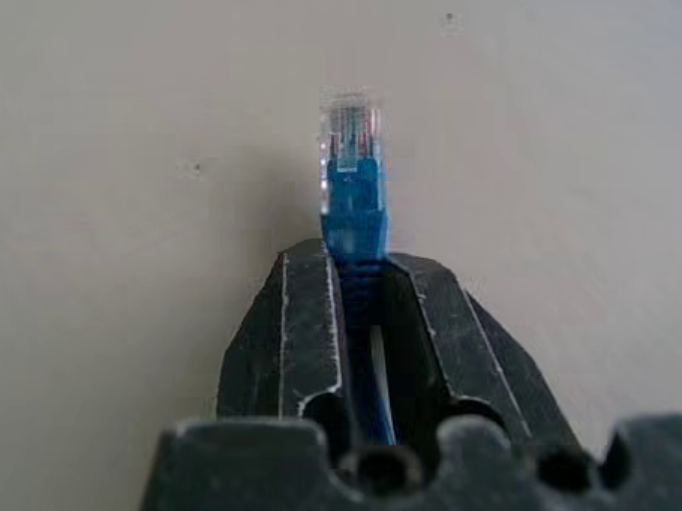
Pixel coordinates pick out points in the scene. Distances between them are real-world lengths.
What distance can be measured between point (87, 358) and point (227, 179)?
42 millimetres

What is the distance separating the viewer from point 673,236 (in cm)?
11.8

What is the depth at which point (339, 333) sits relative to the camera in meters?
0.072

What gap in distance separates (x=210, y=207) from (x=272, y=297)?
0.096 ft

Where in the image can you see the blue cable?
(352, 210)

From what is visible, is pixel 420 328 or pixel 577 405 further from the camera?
pixel 577 405

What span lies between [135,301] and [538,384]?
70 millimetres

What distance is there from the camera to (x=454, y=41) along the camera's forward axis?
131 mm

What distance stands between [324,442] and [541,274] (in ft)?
0.217

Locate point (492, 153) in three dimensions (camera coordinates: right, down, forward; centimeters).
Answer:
(3.0, -2.0, 11.9)

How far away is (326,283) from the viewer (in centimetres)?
9.3

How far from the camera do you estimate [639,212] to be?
11.9 centimetres

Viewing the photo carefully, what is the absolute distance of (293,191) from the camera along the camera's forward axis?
0.112m

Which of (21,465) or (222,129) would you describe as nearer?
(21,465)

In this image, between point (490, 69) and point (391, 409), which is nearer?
point (391, 409)

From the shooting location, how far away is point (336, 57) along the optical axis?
125 mm

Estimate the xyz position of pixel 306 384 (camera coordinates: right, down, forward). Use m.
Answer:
(-0.004, 0.014, 0.062)

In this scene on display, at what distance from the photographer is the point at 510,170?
11.9 centimetres
